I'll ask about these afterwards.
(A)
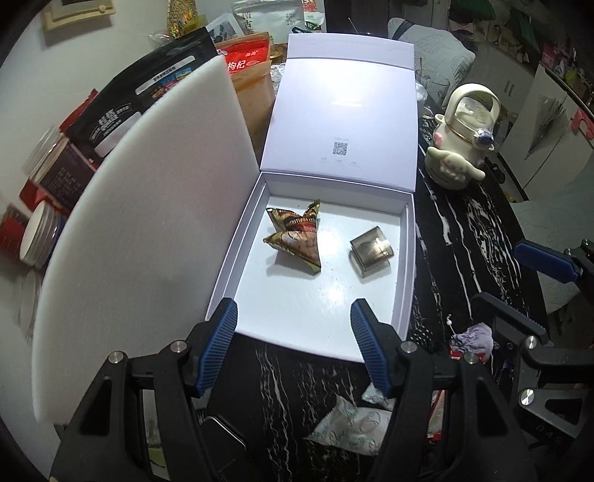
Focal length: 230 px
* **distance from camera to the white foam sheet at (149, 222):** 147 millimeters
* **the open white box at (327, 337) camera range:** 270 millimeters
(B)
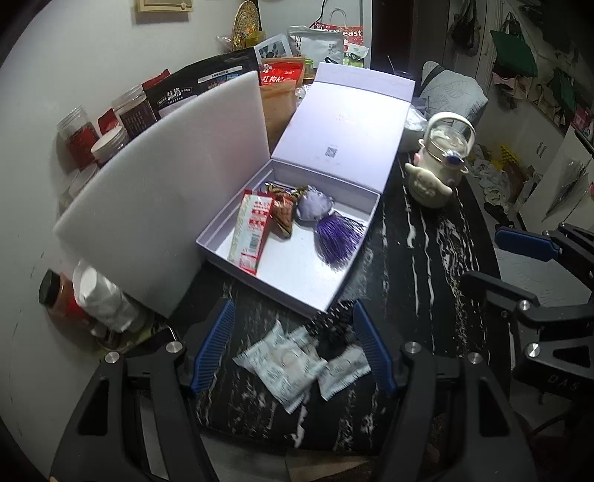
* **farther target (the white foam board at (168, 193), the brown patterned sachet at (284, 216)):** The brown patterned sachet
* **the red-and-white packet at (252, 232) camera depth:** 372 millimeters
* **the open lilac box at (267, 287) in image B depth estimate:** 308 millimeters
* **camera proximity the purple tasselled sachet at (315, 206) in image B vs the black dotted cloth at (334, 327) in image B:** The black dotted cloth
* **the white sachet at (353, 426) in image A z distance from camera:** 175 millimeters
